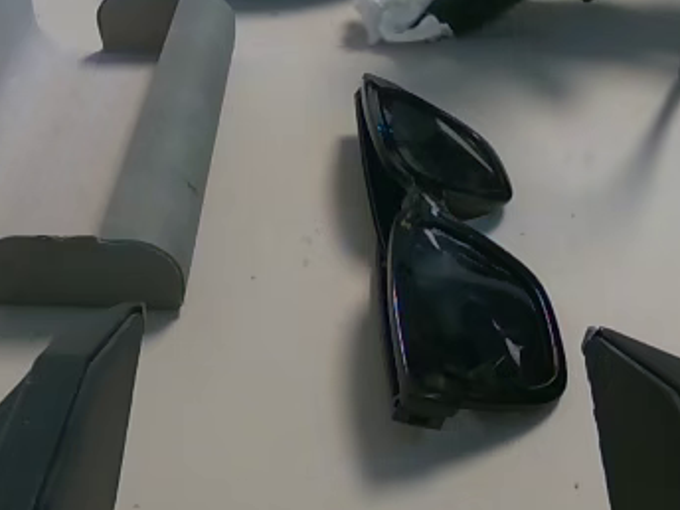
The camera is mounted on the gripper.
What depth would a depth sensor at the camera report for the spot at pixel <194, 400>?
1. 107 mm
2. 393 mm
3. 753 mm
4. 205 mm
4
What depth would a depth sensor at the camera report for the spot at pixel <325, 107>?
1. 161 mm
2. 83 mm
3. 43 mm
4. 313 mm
4
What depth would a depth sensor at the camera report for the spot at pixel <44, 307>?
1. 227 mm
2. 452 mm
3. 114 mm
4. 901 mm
1
